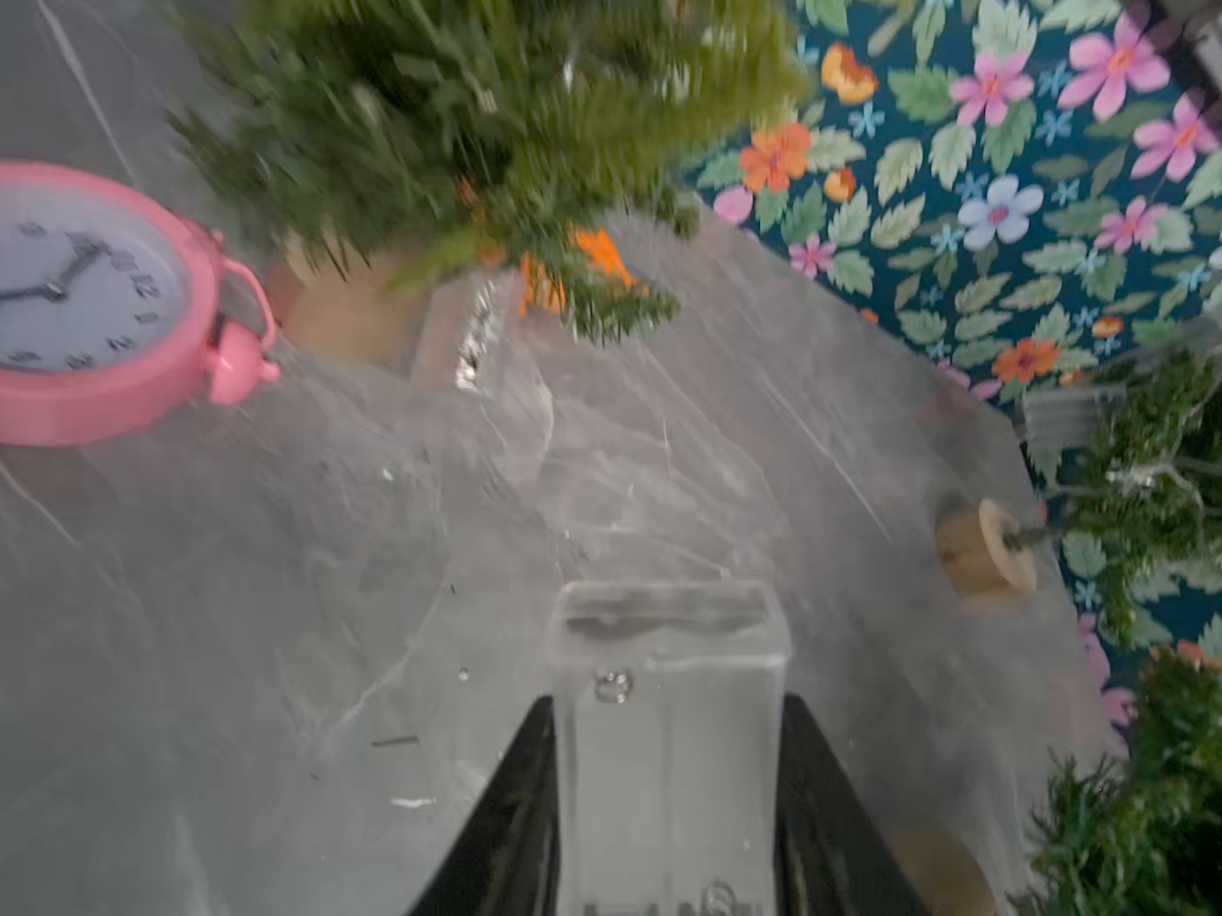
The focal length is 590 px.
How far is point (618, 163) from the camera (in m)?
0.157
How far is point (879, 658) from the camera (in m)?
0.474
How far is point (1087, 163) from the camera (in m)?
0.644
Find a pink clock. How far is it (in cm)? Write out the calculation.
Pixel: (33, 305)
Edge pixels: (68, 167), (68, 445)
Span in pixels = 445 - 167 = 278 px
Actual span ≈ 11.0 cm
Depth = focal length * actual span / span in pixels = 590 * 11.0 / 278 = 23.3 cm
